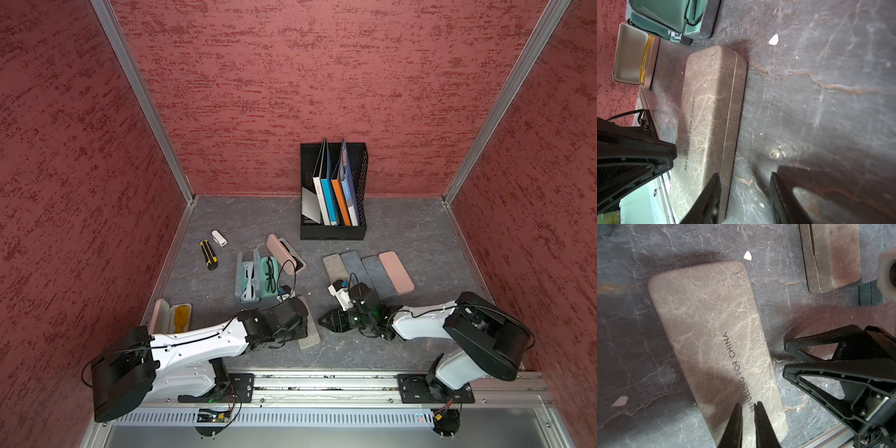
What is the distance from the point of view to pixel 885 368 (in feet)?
0.306

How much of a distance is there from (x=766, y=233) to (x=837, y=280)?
0.317ft

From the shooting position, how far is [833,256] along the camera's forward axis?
143mm

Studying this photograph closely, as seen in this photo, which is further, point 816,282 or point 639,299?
point 816,282

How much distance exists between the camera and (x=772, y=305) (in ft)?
0.497

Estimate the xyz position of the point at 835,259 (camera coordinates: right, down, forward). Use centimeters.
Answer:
(10.2, -8.2, 14.6)

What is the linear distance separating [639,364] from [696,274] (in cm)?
7.9

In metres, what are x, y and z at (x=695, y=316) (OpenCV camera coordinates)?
(-0.033, -0.012, 0.084)

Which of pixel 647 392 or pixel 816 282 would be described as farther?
pixel 816 282

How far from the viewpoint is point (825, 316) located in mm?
196

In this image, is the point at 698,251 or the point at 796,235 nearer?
the point at 698,251

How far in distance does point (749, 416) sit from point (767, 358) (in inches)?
1.82

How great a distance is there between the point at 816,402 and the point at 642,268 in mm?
259

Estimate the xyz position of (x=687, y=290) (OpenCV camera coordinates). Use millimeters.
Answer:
(-37, -26, 81)

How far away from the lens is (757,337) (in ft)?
0.347

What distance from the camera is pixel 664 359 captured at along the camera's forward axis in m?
0.108

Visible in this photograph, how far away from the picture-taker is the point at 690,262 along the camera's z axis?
111mm

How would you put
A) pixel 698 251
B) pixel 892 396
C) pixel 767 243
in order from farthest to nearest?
pixel 767 243 > pixel 698 251 > pixel 892 396

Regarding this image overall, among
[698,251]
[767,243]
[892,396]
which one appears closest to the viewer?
[892,396]

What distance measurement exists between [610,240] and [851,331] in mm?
221

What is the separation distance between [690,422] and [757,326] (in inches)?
4.07

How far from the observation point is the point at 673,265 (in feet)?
0.347

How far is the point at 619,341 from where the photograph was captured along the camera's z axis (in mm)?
95
